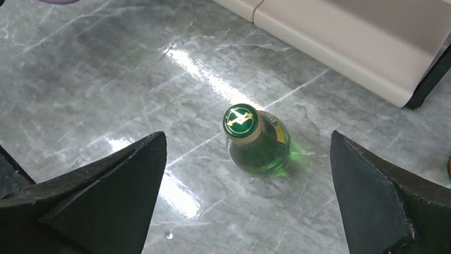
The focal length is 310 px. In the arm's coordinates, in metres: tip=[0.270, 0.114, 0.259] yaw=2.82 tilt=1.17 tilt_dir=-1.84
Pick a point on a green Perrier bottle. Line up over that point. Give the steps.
Green Perrier bottle: pixel (257, 135)
Spot straight below the gripper: (273, 168)
Offset right in the picture: about -0.004 m
Offset up in the picture: about 0.016 m
Picture right, in the arm's axes = (cos(yaw), sin(yaw)) = (cos(2.82), sin(2.82)) = (-0.949, 0.316)
Picture up, in the arm's axes = (-sin(yaw), cos(yaw)) = (-0.316, -0.949)
Move = offset right * picture right + offset up * picture up = -0.004 * (-0.949, 0.316) + 0.016 * (-0.316, -0.949) = (-0.001, -0.016) m
Target = tip + move = (0.270, 0.114) + (-0.001, -0.016) = (0.269, 0.098) m
Length of the move = sqrt((-0.001)^2 + (-0.016)^2) = 0.016 m
Lined up to begin with (within 0.02 m)? 0.016 < 0.02, so yes
